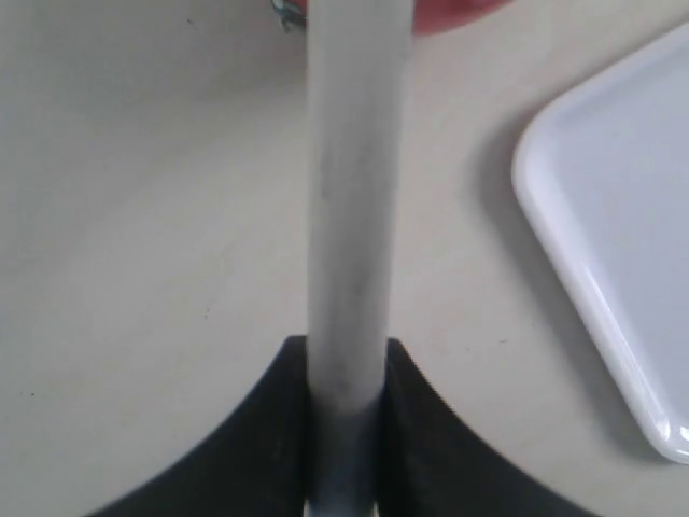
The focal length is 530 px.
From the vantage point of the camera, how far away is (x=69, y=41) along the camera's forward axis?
24.3 centimetres

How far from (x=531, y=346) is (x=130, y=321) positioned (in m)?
0.21

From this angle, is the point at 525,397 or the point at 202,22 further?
the point at 525,397

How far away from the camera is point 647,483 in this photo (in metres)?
0.28

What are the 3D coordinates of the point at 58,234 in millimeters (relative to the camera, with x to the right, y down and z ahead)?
(-146, 0, 274)

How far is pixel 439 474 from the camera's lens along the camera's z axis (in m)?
0.07

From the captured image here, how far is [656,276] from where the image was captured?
0.24 metres

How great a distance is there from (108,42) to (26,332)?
6.50 inches

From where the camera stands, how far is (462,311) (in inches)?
10.34

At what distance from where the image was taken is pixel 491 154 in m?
0.24

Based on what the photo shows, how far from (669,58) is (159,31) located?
8.44 inches

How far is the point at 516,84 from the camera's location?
228 millimetres

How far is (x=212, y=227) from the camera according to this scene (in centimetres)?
26.4

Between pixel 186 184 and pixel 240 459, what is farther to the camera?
pixel 186 184

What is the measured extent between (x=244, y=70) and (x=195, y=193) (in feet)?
0.21

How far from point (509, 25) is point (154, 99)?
0.16 m

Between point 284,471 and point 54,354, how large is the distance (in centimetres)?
27.8

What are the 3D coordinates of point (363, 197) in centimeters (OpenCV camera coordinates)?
(0.3, -0.5, 6.7)

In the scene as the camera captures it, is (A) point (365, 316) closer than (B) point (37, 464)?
Yes

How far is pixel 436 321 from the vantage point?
26.6 cm

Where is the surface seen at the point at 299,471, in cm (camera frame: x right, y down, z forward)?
(-0.7, 3.7, 8.4)

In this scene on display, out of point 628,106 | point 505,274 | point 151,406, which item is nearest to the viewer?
point 628,106

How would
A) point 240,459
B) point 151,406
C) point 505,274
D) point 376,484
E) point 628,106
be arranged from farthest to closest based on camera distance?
point 151,406
point 505,274
point 628,106
point 376,484
point 240,459
